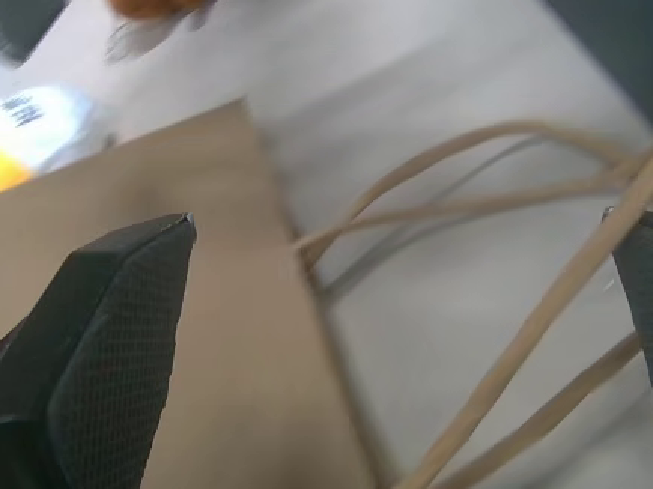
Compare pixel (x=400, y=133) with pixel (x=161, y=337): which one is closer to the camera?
pixel (x=161, y=337)
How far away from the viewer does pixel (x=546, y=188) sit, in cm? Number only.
15
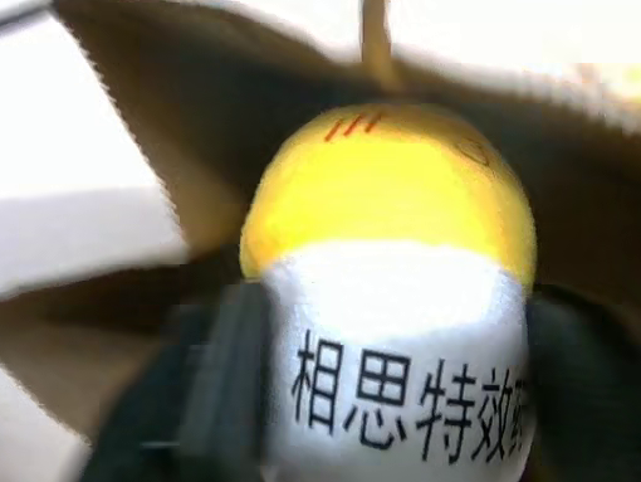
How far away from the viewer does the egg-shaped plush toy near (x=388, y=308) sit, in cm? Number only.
7
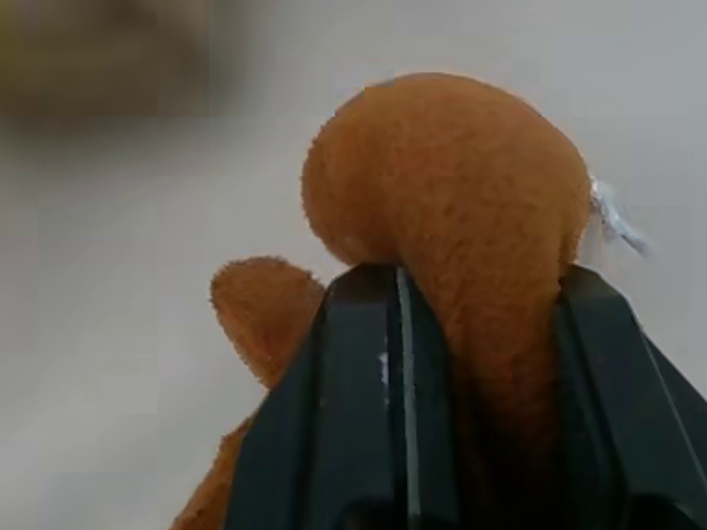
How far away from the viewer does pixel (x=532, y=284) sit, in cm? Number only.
7
